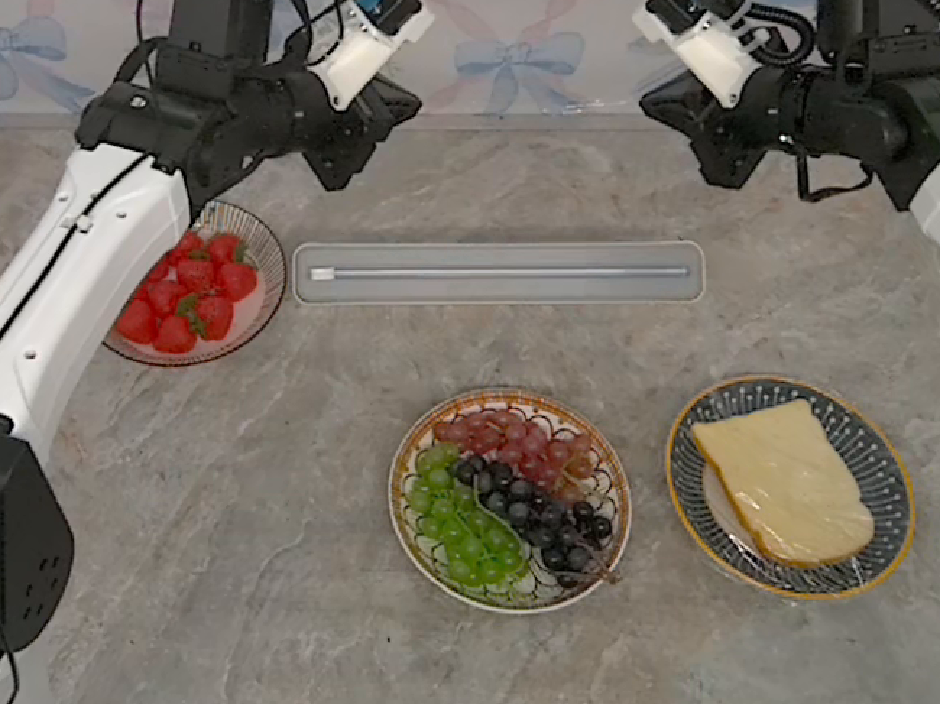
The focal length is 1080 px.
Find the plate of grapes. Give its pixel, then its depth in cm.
(501, 502), 89.6 cm
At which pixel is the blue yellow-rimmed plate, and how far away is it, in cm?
(784, 480), 91.7 cm
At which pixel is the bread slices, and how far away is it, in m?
(801, 499), 0.903 m
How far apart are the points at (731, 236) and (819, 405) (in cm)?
22.9
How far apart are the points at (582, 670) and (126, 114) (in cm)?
56.9
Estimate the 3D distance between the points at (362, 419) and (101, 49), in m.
0.51
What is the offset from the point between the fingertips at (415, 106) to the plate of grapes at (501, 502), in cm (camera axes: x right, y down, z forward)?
7.4, 32.0, 7.4
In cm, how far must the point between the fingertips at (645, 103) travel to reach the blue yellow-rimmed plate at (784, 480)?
35.3
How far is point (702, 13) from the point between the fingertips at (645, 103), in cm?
13.7
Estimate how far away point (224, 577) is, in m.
0.91
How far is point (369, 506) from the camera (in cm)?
94.5
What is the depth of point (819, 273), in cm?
110.9
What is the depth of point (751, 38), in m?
0.70
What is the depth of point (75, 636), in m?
0.87
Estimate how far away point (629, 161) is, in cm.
120.5
